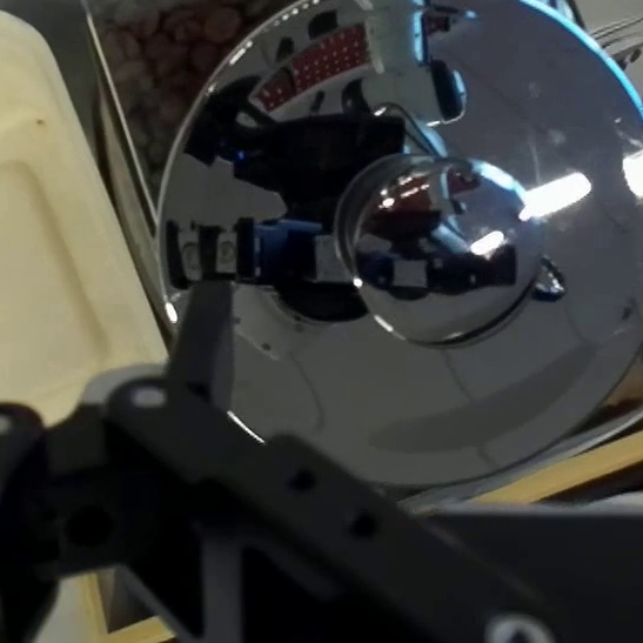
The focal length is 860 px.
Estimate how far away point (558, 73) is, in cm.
20.8
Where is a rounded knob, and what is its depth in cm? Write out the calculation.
Position in the image: (436, 223)
Endpoints: (392, 157), (491, 329)
Size in pixels = √((491 − 392)² + (329 − 157)²) = 198 px
Actual size ≈ 4.6 cm
Distance = focal length × actual size / size in pixels = 860 × 4.6 / 198 = 20.0 cm
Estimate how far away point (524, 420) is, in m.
0.205
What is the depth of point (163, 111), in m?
0.230
